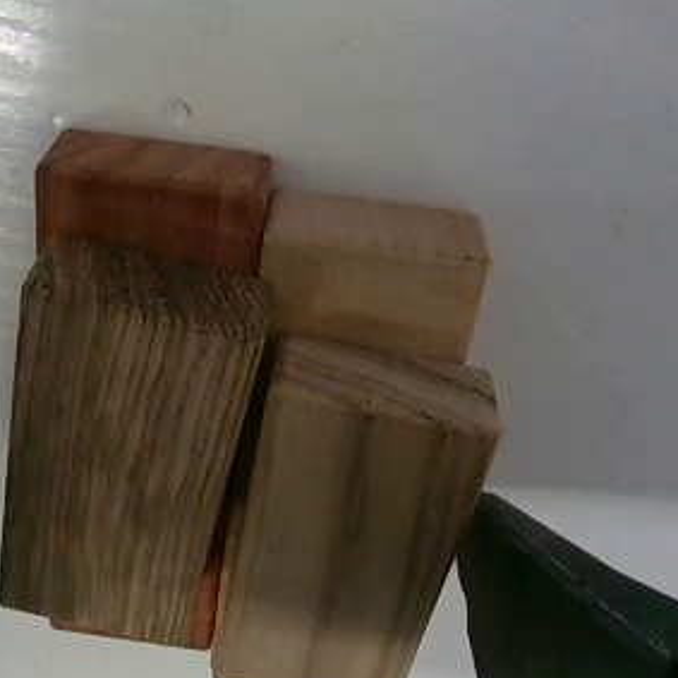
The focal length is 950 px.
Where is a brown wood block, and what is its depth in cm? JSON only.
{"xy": [377, 446], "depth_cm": 12.2}
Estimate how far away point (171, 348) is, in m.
0.116
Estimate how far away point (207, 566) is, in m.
0.150
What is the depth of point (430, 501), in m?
0.126
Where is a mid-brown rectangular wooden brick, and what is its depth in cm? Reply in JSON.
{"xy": [137, 341], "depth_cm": 11.6}
